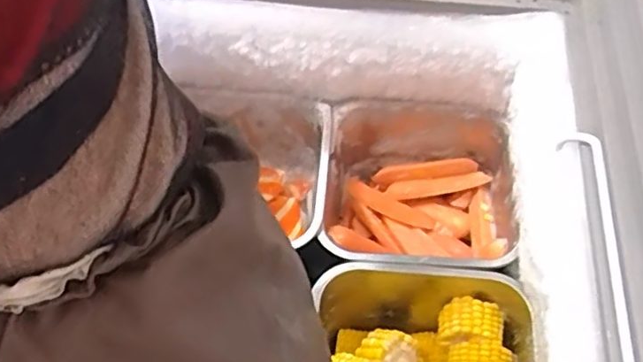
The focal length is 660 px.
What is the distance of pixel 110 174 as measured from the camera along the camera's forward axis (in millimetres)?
190

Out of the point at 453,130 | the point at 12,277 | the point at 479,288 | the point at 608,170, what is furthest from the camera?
the point at 453,130

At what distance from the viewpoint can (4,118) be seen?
0.169 meters

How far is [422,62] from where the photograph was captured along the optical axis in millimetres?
556

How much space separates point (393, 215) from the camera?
2.073 feet

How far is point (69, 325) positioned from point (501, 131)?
1.588ft

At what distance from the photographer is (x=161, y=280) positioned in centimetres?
19.7

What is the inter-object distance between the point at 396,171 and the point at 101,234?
1.596ft

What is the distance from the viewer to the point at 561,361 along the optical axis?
0.386 m

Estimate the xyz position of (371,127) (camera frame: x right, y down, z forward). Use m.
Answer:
(0.048, -0.050, 0.638)

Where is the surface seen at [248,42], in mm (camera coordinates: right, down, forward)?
(-60, -115, 571)

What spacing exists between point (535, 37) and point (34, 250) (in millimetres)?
437

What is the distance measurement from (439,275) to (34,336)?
35.8 cm

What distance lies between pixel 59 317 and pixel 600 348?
11.69 inches

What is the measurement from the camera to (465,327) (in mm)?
501

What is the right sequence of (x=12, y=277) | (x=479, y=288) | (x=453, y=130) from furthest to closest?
(x=453, y=130), (x=479, y=288), (x=12, y=277)

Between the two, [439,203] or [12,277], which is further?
[439,203]

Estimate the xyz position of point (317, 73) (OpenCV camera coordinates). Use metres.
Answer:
(-0.002, -0.092, 0.583)

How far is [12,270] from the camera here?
7.39 inches

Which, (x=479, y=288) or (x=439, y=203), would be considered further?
(x=439, y=203)

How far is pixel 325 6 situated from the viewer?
1.779ft

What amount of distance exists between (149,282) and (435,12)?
1.312ft
